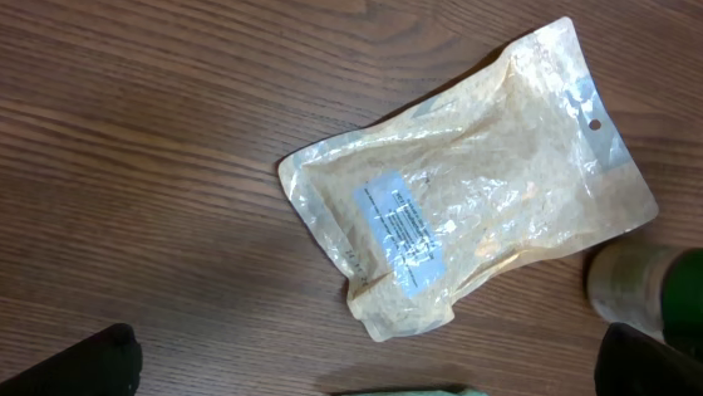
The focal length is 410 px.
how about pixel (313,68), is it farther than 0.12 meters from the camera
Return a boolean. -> True
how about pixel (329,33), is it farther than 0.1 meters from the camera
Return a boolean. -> True
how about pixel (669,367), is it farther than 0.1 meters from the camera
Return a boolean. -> False
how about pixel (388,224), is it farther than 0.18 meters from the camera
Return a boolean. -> True
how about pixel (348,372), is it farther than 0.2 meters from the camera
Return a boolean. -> True
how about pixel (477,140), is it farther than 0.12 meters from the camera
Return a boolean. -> True
